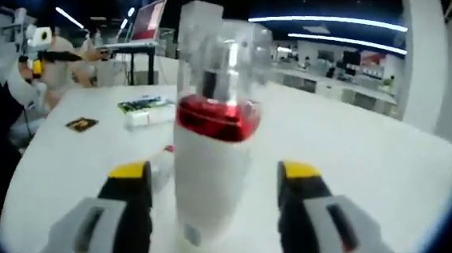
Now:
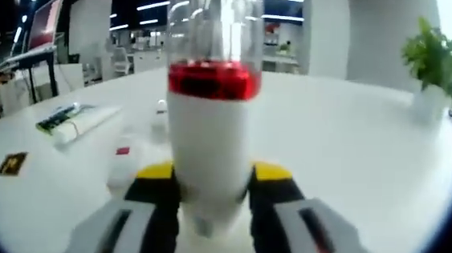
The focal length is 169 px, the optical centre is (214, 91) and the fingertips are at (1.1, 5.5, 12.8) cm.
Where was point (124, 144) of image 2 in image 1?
[171, 143]
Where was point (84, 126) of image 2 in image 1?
[159, 118]
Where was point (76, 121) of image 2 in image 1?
[152, 111]
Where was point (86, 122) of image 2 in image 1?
[161, 115]
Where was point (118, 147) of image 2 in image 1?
[168, 144]
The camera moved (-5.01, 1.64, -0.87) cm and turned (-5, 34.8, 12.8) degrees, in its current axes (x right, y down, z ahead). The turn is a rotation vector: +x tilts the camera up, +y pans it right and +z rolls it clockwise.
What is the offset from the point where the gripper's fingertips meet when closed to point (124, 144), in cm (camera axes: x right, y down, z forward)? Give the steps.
Match in image 1: (171, 143)
Lens distortion: too large to triangulate
Depth ≈ 17.1 cm
Right of the camera ≈ -10.7 cm
Down from the camera ≈ 6.3 cm
From the fingertips = (right, down, depth) − fingertips = (-10.7, 6.3, 17.1) − (1.1, 5.5, 12.8) = (-11.8, 0.8, 4.3) cm
Between the fingers? no
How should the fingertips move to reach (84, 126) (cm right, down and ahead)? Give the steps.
Match in image 1: (159, 118)
Lens distortion: too large to triangulate
Depth ≈ 22.4 cm
Right of the camera ≈ -22.6 cm
Down from the camera ≈ 6.3 cm
From the fingertips = (right, down, depth) − fingertips = (-22.6, 6.3, 22.4) − (1.1, 5.5, 12.8) = (-23.7, 0.8, 9.6) cm
Between the fingers? no
